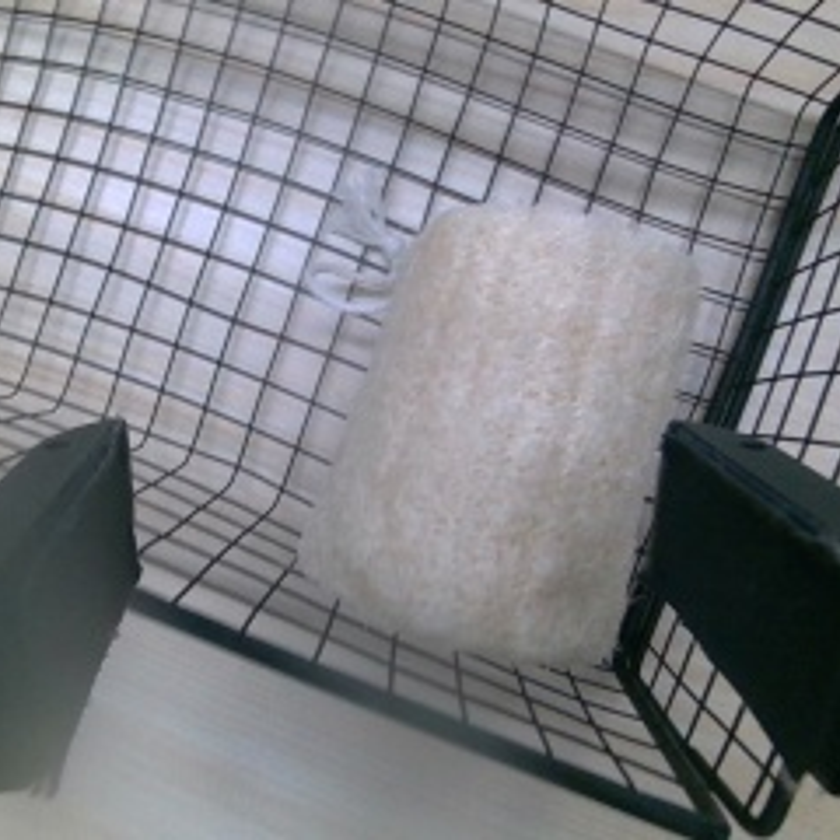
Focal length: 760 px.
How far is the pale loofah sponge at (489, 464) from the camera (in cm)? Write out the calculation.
Real size ~ 7.7 cm
Edge pixels: (446, 642), (551, 210)
Apparent size = sqrt((551 - 446)**2 + (642 - 210)**2) = 445 px
Depth = focal length * real size / apparent size = 760 * 7.7 / 445 = 13.2 cm
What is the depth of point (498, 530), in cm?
13.0
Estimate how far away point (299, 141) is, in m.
0.201
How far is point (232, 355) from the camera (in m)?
0.204
